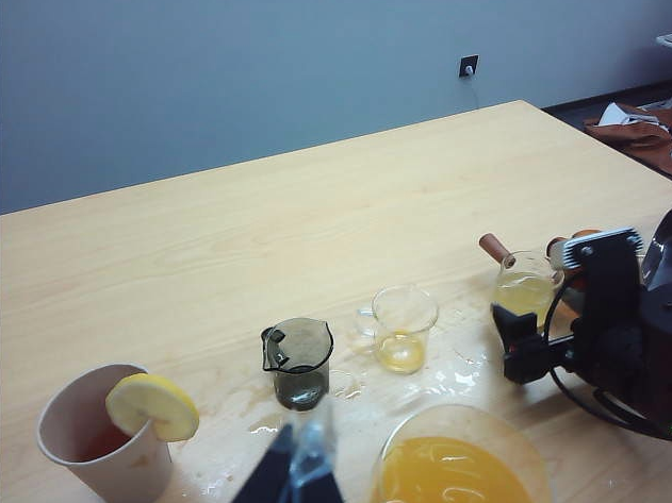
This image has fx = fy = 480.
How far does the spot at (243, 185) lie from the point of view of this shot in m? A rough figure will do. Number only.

0.7

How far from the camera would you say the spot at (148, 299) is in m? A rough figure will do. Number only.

0.5

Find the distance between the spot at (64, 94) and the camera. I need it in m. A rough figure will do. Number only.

1.5

